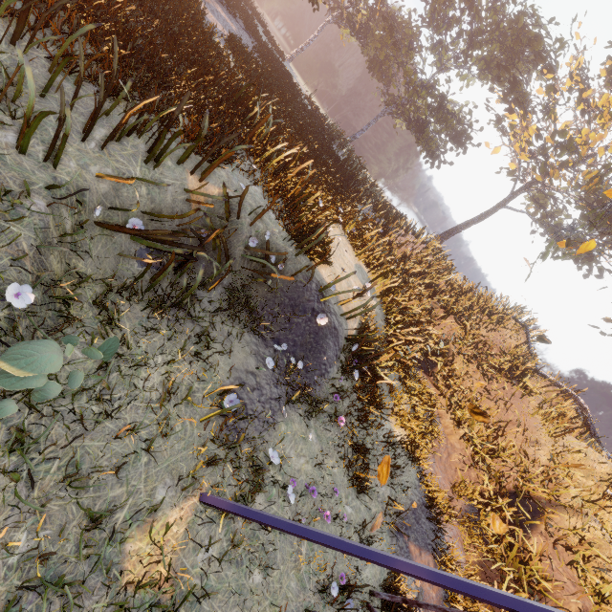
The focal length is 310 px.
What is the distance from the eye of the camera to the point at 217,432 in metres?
4.62

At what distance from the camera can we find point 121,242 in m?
4.65

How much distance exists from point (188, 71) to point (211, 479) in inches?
355

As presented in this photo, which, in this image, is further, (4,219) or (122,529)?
(122,529)

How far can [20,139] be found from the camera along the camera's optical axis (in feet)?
10.3

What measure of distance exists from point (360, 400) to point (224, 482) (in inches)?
165

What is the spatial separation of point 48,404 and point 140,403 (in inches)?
39.7

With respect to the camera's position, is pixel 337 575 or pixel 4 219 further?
pixel 337 575

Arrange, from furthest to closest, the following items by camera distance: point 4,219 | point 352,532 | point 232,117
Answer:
point 232,117, point 352,532, point 4,219

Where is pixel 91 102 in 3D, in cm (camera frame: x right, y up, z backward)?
(-318, 301, -453)

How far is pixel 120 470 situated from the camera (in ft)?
11.3

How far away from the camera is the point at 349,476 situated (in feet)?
20.9

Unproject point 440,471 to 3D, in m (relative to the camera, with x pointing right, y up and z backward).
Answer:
(4.86, -6.00, -11.07)

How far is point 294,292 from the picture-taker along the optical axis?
23.7 feet

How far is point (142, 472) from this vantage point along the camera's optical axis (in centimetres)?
359

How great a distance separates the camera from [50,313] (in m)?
3.54

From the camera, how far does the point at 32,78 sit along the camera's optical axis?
2.96 metres

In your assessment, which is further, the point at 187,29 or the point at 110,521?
the point at 187,29

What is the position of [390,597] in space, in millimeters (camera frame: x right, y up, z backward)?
(1393, -4791, -5035)

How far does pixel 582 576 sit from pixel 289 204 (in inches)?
560

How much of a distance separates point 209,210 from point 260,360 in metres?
3.19

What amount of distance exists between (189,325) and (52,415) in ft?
7.57

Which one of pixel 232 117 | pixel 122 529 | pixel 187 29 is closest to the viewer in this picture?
pixel 122 529
